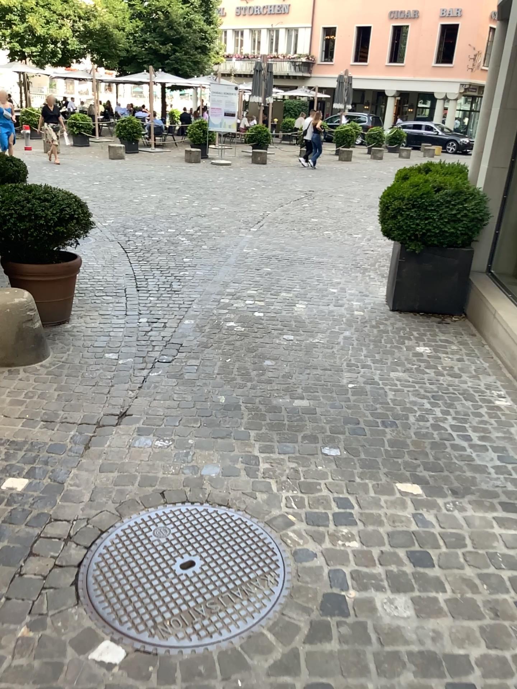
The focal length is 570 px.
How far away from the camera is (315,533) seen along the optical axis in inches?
87.4

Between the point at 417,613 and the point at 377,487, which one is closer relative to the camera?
the point at 417,613

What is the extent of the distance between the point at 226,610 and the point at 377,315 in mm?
3385

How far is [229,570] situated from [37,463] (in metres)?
1.07

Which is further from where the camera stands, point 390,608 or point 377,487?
point 377,487

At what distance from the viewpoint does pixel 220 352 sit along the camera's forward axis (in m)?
3.93

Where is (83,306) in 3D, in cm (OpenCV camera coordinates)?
(-140, -24, 462)

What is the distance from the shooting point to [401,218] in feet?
15.7

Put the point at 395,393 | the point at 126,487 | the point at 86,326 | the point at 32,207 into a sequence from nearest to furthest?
the point at 126,487 < the point at 395,393 < the point at 32,207 < the point at 86,326

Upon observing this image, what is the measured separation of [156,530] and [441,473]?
1309 millimetres

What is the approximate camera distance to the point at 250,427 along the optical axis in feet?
9.80

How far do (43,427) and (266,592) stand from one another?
149 centimetres

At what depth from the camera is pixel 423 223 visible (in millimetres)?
4699

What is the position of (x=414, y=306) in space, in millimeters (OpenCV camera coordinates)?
(1341, -257, 4883)

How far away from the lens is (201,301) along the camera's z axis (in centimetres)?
498

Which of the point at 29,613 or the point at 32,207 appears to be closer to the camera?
the point at 29,613

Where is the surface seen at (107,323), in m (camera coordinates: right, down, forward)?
(-1.14, -0.11, 4.35)

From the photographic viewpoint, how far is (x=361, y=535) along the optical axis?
2203 millimetres

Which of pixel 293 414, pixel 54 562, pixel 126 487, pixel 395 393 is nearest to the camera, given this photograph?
pixel 54 562

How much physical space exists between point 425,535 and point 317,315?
2755 mm

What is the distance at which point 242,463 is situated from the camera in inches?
105

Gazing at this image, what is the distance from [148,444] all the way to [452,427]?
1.60m

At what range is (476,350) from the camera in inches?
167
